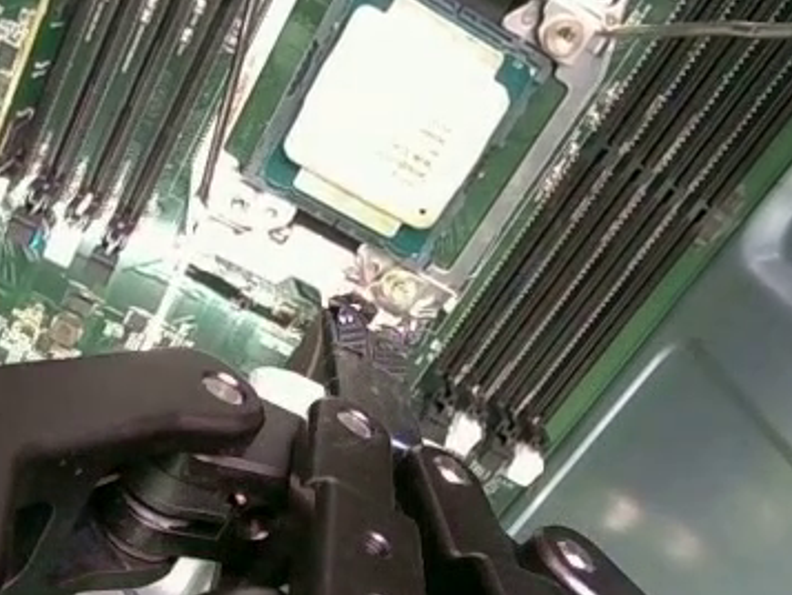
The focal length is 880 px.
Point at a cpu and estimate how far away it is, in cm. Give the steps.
Position in the image: (398, 109)
Edge pixels: (353, 195), (452, 24)
Size in pixels = sqrt((452 - 353)^2 + (195 - 24)^2) = 198 px
Actual size: about 4.4 cm
Distance from the camera = focal length * actual size / size in pixels = 880 * 4.4 / 198 = 19.6 cm
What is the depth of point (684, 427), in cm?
21.1
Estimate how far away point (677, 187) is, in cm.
21.5
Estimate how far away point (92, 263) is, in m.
0.211
